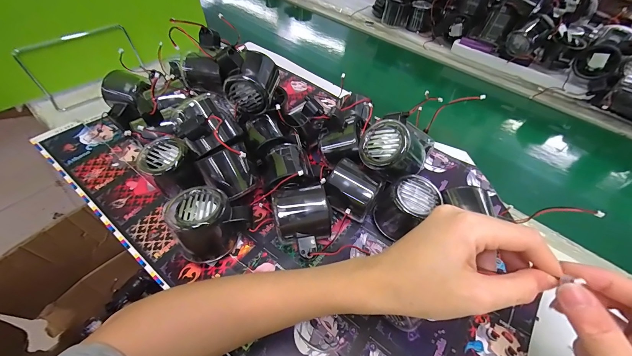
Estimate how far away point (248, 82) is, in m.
0.30
